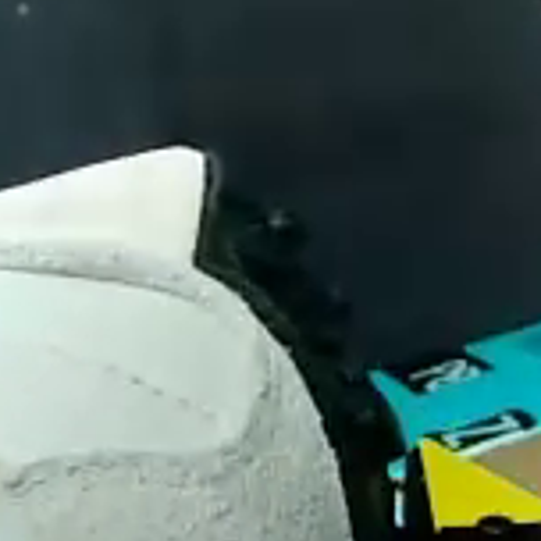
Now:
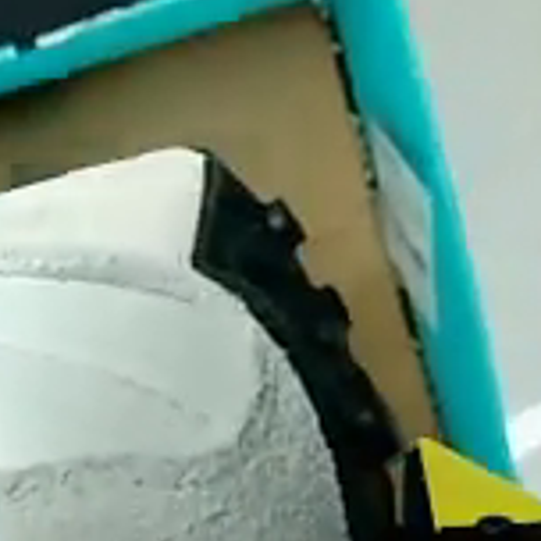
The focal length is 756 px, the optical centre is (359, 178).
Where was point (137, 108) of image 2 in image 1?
hidden
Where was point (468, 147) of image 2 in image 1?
out of view
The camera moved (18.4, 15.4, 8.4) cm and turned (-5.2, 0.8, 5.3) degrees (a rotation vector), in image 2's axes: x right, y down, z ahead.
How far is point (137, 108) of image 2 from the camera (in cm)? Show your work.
Same point in image 1: hidden, so can't triangulate
Estimated depth ≈ 44.4 cm
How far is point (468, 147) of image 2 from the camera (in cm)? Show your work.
Same point in image 1: out of view, so can't triangulate
Estimated depth ≈ 133.7 cm
